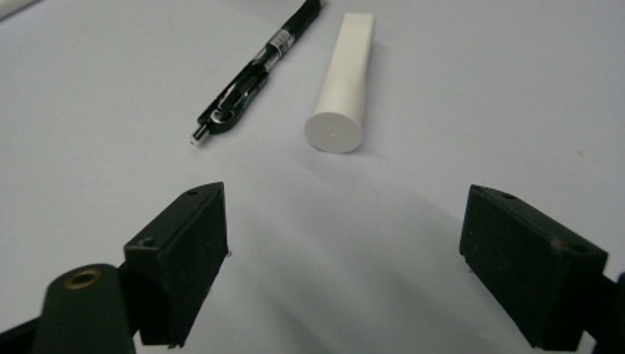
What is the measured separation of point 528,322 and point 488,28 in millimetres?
192

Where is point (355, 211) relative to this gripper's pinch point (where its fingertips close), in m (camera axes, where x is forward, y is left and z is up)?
(0.026, -0.010, -0.006)

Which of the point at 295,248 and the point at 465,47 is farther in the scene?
the point at 465,47

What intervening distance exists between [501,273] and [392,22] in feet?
0.601

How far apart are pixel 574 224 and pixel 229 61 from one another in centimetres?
19.7

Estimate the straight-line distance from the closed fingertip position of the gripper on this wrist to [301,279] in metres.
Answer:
0.035

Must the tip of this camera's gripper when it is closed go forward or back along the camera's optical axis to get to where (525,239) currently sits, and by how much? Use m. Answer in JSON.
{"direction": "back", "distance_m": 0.040}

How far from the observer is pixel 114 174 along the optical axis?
0.518 ft

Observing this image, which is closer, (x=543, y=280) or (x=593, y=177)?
(x=543, y=280)

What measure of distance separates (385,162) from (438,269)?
5.3 centimetres

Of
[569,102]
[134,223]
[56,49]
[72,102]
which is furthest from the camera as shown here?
[56,49]

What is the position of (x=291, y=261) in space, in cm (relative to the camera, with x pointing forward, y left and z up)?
(12.8, 0.8, -3.3)

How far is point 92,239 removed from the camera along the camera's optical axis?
0.139 m

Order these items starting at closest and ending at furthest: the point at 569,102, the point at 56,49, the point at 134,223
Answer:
the point at 134,223 → the point at 569,102 → the point at 56,49

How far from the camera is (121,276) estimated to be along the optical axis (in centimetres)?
6.3

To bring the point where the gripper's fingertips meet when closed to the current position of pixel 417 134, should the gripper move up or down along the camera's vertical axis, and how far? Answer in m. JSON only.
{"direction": "up", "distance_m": 0.030}

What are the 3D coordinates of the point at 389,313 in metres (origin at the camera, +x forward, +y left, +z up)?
(0.115, -0.028, -0.049)

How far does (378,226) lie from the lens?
0.134 meters

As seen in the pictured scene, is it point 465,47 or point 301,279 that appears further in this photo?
point 465,47

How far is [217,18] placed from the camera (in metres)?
0.229

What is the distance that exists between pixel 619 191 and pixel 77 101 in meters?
0.282

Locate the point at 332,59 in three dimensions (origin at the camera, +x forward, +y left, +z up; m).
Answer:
(0.163, -0.011, 0.060)

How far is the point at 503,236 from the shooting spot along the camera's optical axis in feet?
0.260

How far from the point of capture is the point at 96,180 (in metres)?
0.157

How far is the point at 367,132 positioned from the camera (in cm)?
16.2

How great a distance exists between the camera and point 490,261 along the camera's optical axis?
8.4 centimetres
